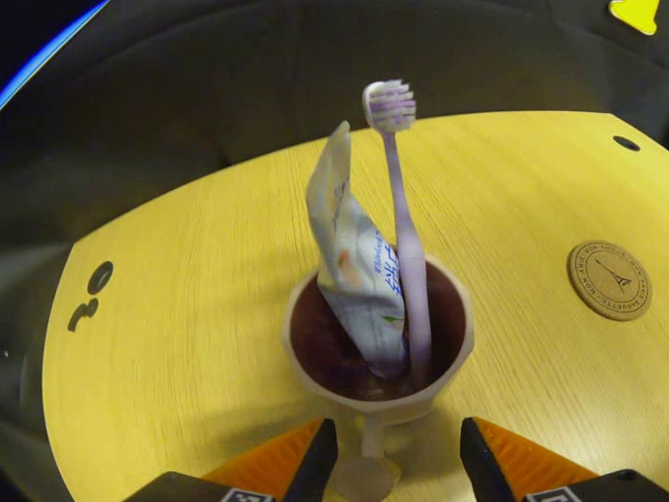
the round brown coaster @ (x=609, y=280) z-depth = 18.8 cm
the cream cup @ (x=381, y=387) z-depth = 16.7 cm
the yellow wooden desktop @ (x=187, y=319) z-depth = 25.0 cm
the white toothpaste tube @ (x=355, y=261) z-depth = 11.4 cm
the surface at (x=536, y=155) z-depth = 31.7 cm
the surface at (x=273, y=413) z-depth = 18.4 cm
